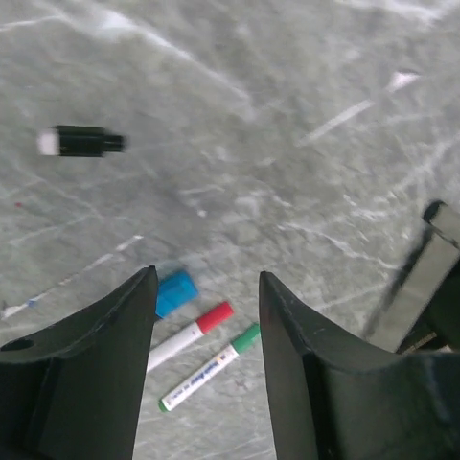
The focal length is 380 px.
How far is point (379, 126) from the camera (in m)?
0.268
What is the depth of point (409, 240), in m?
0.362
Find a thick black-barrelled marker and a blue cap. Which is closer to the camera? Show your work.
Thick black-barrelled marker: pixel (57, 141), depth ≈ 18.7 cm
Blue cap: pixel (178, 289), depth ≈ 26.3 cm
Compare the depths: 18.7 < 26.3
Answer: thick black-barrelled marker
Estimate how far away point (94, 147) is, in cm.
19.0
